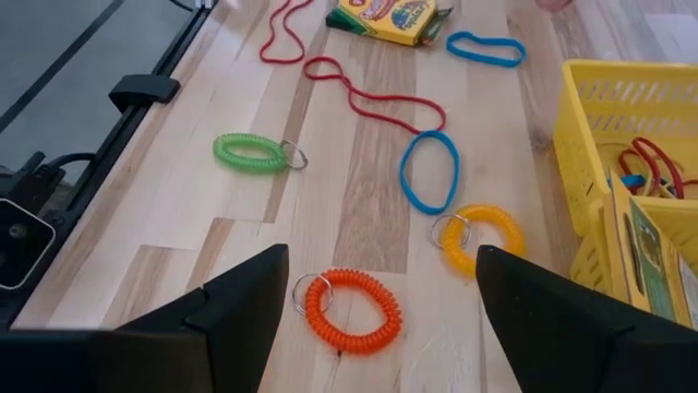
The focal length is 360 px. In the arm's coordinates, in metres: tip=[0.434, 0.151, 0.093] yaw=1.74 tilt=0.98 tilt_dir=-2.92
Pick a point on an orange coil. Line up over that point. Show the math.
Orange coil: at (364, 344)
Spot straight below the gripper: (380, 340)
Gap right in the image ≈ -0.008 m
Gap up in the image ≈ -0.002 m
Image right, in the arm's axes = (cos(yaw), sin(yaw)) = (cos(1.74), sin(1.74)) = (-0.168, 0.986)
Image up, in the arm's axes = (-sin(yaw), cos(yaw)) = (-0.986, -0.168)
Move = gap right × image right + gap up × image up = -0.008 × (-0.168, 0.986) + (-0.002) × (-0.986, -0.168) = (0.003, -0.008) m
Goal = tip + move = (0.434, 0.151) + (0.003, -0.008) = (0.437, 0.143) m
Length of the move = √(0.003² + (-0.008)²) = 0.009 m
Lined up to begin with (within 0.02 m)? 0.009 < 0.02, so yes
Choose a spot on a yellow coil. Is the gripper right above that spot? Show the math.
Yellow coil: at (488, 213)
Spot straight below the gripper: (380, 340)
Gap right in the image ≈ 0.073 m
Gap up in the image ≈ 0.079 m
Image right, in the arm's axes = (cos(yaw), sin(yaw)) = (cos(1.74), sin(1.74)) = (-0.168, 0.986)
Image up, in the arm's axes = (-sin(yaw), cos(yaw)) = (-0.986, -0.168)
Move = gap right × image right + gap up × image up = 0.073 × (-0.168, 0.986) + 0.079 × (-0.986, -0.168) = (-0.090, 0.059) m
Goal = tip + move = (0.434, 0.151) + (-0.090, 0.059) = (0.344, 0.210) m
Length of the move = √((-0.090)² + 0.059²) = 0.108 m
Lined up (within 0.02 m)? 0.108 ≥ 0.02, so no
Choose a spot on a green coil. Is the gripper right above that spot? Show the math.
Green coil: at (248, 141)
Spot straight below the gripper: (380, 340)
Gap right in the image ≈ -0.096 m
Gap up in the image ≈ 0.147 m
Image right, in the arm's axes = (cos(yaw), sin(yaw)) = (cos(1.74), sin(1.74)) = (-0.168, 0.986)
Image up, in the arm's axes = (-sin(yaw), cos(yaw)) = (-0.986, -0.168)
Move = gap right × image right + gap up × image up = -0.096 × (-0.168, 0.986) + 0.147 × (-0.986, -0.168) = (-0.129, -0.119) m
Goal = tip + move = (0.434, 0.151) + (-0.129, -0.119) = (0.305, 0.032) m
Length of the move = √((-0.129)² + (-0.119)²) = 0.176 m
Lined up (within 0.02 m)? 0.176 ≥ 0.02, so no
